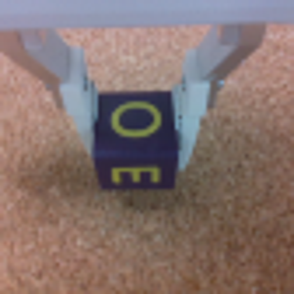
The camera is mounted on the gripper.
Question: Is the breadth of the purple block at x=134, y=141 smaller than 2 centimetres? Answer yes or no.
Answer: No.

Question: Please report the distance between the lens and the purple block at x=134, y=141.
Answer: 16.3 centimetres.

